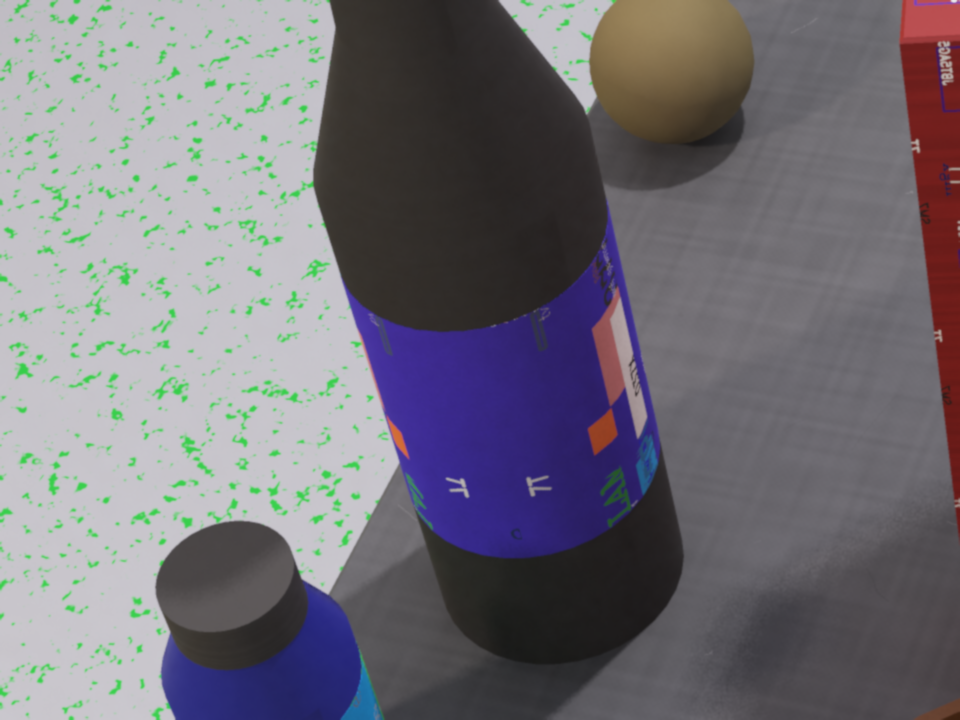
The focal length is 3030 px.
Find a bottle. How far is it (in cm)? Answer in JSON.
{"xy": [255, 634], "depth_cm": 62.8}
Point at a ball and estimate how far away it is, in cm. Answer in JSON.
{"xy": [671, 67], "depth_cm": 80.2}
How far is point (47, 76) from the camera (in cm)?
191.9
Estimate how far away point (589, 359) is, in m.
0.655
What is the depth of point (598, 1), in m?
1.866
